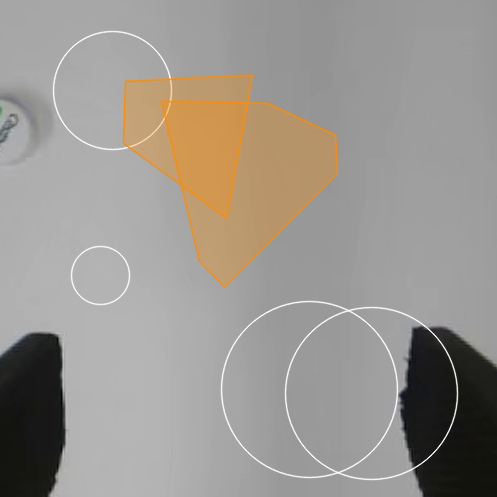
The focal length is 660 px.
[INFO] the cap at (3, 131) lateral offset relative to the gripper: left 10.6 cm
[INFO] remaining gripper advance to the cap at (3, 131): 20.8 cm
